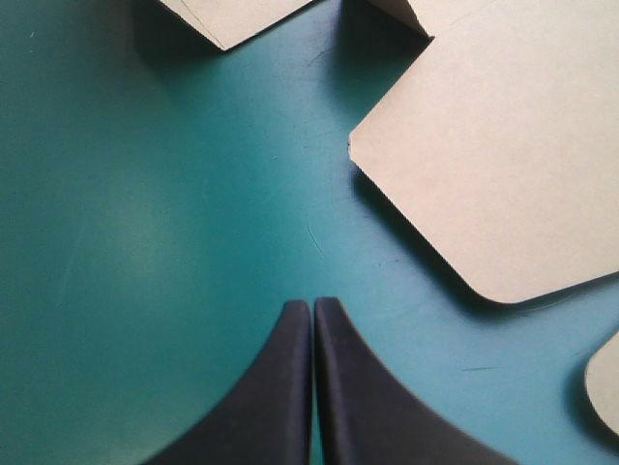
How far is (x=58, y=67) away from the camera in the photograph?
0.329m

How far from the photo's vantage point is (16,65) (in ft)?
1.098

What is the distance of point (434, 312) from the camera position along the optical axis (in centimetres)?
22.6

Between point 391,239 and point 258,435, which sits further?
point 391,239

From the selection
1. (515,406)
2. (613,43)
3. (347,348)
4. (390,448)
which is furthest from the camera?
(613,43)

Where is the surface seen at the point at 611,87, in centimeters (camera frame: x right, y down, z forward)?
(17.5, -6.9, 27.7)

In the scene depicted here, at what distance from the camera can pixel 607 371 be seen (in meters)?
0.206

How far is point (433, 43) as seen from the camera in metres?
0.305

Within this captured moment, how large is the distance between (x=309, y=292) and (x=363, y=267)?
0.096 ft

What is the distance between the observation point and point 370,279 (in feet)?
0.776

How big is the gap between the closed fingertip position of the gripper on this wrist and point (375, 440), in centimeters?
5.8

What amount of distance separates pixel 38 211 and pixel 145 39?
0.139m

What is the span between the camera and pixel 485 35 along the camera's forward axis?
0.305 meters

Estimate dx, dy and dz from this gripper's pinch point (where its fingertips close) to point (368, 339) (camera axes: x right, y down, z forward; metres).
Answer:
(0.027, 0.029, 0.103)

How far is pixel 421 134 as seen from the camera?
27.3 centimetres

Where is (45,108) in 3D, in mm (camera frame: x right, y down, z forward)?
(-168, -65, 313)

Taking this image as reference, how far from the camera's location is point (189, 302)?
0.240m

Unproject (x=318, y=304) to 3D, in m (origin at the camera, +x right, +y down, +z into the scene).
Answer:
(0.003, 0.023, 0.112)

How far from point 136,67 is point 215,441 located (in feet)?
0.999

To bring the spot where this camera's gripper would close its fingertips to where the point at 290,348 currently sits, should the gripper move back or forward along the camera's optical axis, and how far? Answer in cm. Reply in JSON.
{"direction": "back", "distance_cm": 2.9}

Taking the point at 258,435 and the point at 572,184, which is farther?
the point at 572,184

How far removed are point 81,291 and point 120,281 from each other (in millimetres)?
21

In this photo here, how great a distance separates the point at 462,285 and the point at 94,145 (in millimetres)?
227

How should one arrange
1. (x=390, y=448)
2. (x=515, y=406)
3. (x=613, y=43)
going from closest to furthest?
(x=390, y=448)
(x=515, y=406)
(x=613, y=43)

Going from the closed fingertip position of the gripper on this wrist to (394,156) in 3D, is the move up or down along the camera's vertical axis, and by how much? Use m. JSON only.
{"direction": "up", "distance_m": 0.061}

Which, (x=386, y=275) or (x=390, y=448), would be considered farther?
(x=386, y=275)

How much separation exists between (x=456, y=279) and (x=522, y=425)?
0.218ft
